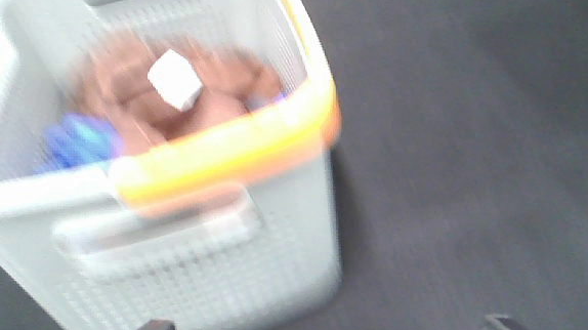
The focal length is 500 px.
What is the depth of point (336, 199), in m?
0.518
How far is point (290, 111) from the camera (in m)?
0.298
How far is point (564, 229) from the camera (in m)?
0.460
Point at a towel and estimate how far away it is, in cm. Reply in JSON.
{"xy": [133, 91], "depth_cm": 47.2}
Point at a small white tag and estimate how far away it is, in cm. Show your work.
Location: (174, 79)
Edge pixels: (156, 60), (195, 99)
Span in pixels = sqrt((195 - 156)^2 + (99 - 60)^2) = 55 px
Real span: about 5.2 cm
Depth = focal length * real span / span in pixels = 500 * 5.2 / 55 = 47.3 cm
